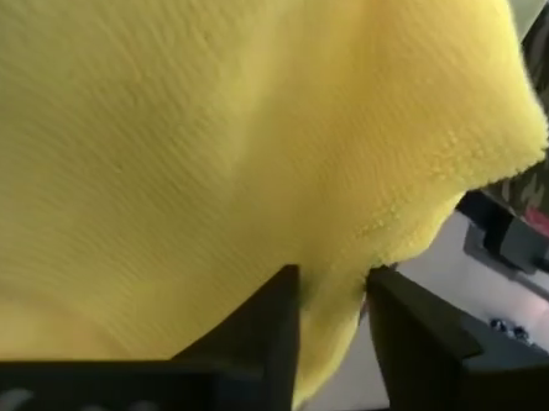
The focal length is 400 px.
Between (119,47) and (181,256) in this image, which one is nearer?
(119,47)

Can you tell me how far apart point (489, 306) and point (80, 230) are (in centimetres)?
281.5

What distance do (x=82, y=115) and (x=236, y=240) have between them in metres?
0.06

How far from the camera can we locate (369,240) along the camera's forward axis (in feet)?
0.34

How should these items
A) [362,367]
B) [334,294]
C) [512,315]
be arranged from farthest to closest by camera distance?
1. [512,315]
2. [362,367]
3. [334,294]

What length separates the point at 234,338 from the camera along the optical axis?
2.56 inches

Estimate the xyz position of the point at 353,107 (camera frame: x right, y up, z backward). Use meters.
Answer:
(0.021, 0.027, -0.109)

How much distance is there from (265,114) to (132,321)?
0.08 meters

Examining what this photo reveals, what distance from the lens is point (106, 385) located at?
3.6 centimetres

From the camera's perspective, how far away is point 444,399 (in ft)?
0.20

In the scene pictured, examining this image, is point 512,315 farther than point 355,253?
Yes

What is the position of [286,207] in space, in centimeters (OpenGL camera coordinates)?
(0.4, -0.1, -12.3)

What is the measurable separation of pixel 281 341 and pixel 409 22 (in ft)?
0.26

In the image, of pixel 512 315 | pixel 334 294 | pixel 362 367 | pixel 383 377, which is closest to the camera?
pixel 383 377

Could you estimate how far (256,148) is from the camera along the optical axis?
120 mm

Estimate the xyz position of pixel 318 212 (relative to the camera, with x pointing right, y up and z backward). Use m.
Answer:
(0.013, -0.002, -0.118)

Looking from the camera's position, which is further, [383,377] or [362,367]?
[362,367]

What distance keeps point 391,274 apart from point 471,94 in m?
0.05

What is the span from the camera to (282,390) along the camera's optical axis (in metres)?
0.07

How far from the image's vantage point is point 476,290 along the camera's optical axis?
2265mm

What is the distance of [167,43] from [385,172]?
6.3 centimetres

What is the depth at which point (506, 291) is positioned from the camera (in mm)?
2487

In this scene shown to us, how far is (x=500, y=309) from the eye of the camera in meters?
2.57
